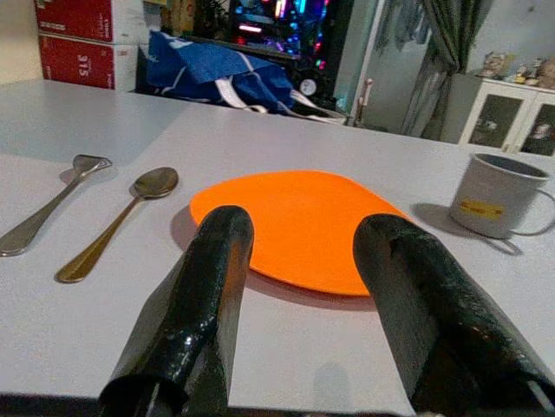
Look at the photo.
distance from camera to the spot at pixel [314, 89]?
104.6 cm.
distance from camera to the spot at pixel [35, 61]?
73.0 cm.
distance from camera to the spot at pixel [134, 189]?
35.2 cm.
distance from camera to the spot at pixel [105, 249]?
26.6 cm.
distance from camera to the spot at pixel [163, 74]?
85.5 cm.
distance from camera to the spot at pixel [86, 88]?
73.4 cm.
